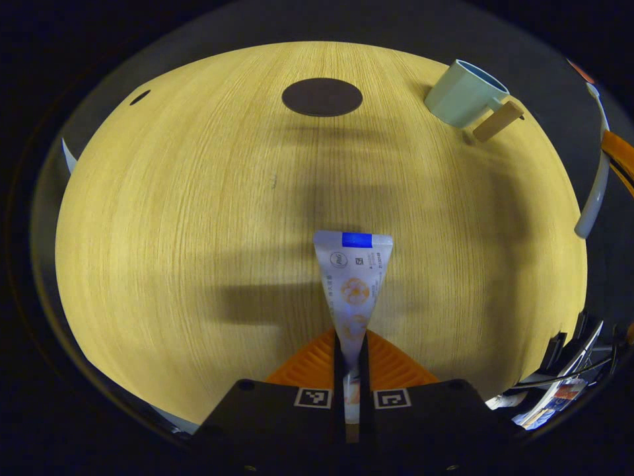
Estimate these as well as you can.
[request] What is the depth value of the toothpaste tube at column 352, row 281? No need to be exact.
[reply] Roughly 5 inches.
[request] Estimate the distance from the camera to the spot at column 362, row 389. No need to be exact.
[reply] Roughly 3 inches.
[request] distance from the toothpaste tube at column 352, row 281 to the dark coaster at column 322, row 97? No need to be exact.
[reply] Roughly 9 inches.
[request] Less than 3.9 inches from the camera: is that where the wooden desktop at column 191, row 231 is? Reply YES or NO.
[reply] NO.
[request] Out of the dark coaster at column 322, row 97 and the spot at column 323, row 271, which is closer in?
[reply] The spot at column 323, row 271.
